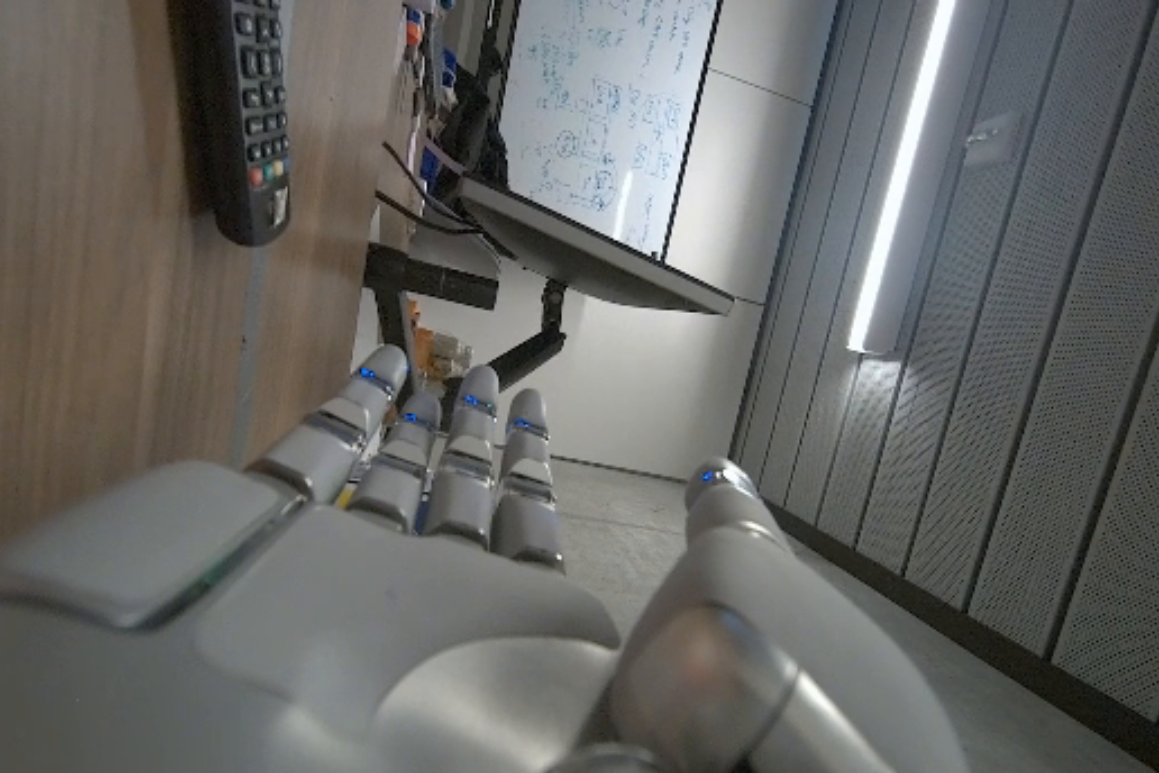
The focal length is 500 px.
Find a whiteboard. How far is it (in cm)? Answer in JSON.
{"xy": [605, 55], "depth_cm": 189.7}
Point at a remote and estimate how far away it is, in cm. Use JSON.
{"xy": [236, 131], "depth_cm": 18.4}
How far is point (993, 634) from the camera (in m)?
1.282
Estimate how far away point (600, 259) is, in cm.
61.6
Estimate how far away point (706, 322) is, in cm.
237.5
